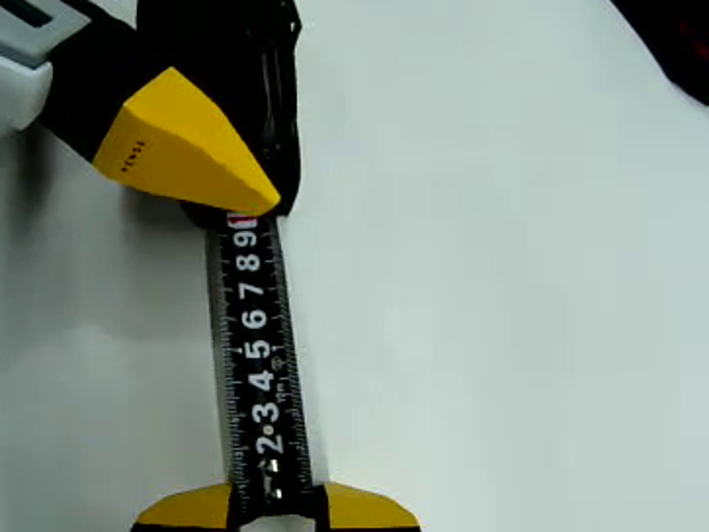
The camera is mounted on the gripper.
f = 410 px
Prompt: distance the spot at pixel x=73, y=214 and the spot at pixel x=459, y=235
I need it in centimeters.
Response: My estimate is 16 cm.

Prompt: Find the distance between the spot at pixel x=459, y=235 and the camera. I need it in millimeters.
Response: The camera is 167 mm from the spot at pixel x=459, y=235.

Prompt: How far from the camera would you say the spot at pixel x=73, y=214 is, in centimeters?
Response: Depth: 14 cm.

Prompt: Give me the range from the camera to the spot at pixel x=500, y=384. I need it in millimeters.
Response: That's 148 mm.

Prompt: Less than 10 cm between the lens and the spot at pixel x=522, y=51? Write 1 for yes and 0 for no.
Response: 0

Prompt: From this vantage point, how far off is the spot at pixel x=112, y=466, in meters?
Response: That's 0.11 m.

